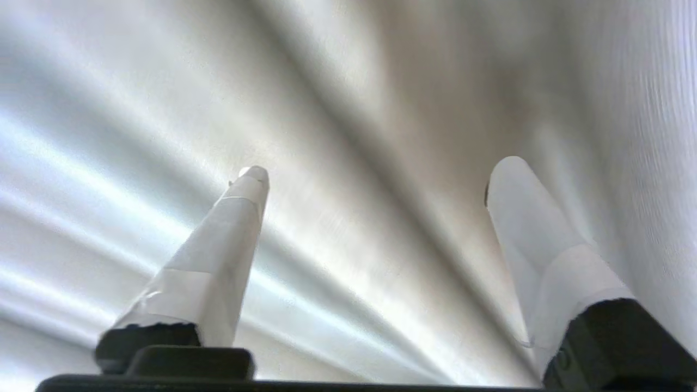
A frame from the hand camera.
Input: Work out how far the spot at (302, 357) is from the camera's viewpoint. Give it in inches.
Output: 24.7
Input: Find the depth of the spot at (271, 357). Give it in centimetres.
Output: 58.3
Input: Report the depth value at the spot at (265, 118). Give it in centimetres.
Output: 21.2
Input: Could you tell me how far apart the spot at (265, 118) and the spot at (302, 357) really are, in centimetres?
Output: 53.3
